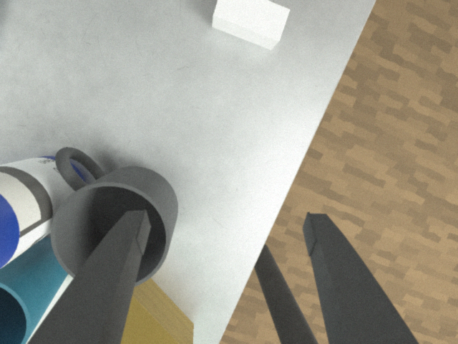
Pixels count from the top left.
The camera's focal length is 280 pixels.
estimated depth of the cup at (30, 289): 21.5 cm.
gripper-closest of the spot at pixel (208, 342) and the block at (155, 318): The block at (155, 318).
the block at (251, 20) forward offset from the fingertips along the approach axis: 17.8 cm.
gripper nearer the spot at pixel (34, 83) vs the mug at (107, 208): The mug at (107, 208).
the block at (251, 20) lateral offset from jaws: Right 2.0 cm.
fingertips to the spot at pixel (303, 58) along approach axis: 19.7 cm.
